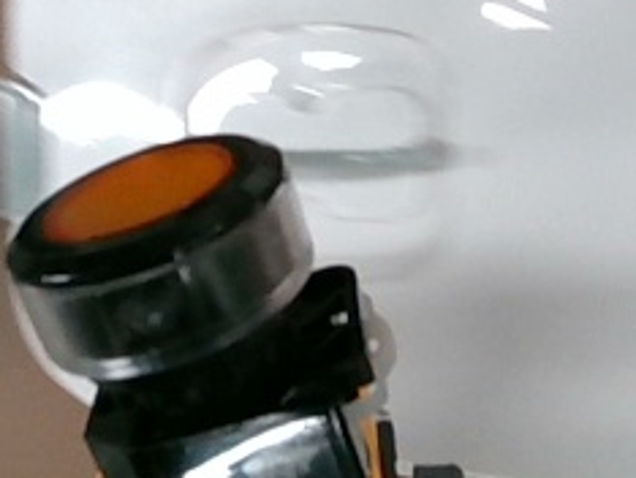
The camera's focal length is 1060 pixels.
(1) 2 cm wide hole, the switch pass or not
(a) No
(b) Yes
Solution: a
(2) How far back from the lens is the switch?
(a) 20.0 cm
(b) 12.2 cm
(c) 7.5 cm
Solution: b
